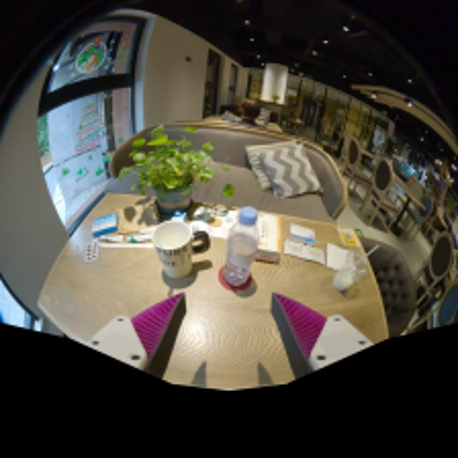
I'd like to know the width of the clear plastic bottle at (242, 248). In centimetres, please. 5.1
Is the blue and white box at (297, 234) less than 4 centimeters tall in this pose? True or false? True.
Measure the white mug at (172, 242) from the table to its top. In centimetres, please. 13.0
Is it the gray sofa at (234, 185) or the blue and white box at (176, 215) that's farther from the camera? gray sofa
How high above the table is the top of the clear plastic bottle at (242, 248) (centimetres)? 21.9
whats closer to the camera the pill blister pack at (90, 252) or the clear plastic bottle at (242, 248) clear plastic bottle
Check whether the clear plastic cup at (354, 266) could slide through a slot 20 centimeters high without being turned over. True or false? True.
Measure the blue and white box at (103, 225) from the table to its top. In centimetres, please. 2.7
